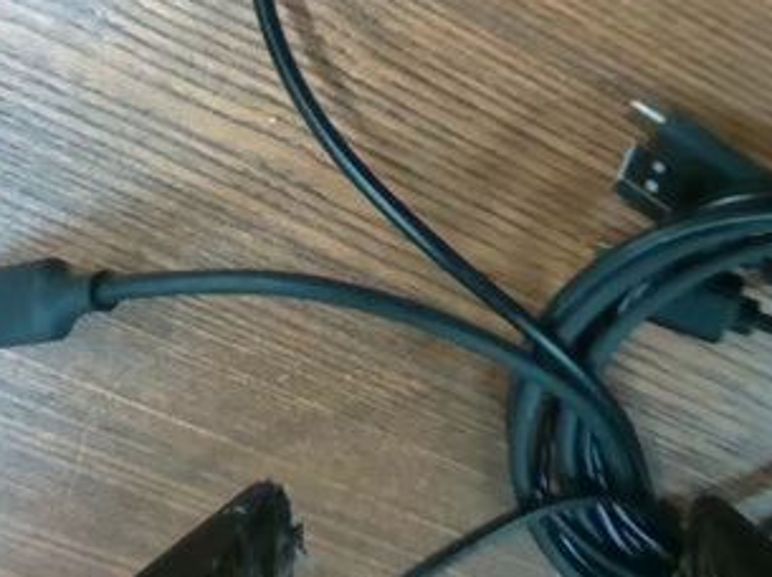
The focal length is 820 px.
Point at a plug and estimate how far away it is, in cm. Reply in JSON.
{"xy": [16, 304], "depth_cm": 13.7}
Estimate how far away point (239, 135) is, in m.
0.156
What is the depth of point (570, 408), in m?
0.157
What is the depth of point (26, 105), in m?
0.151
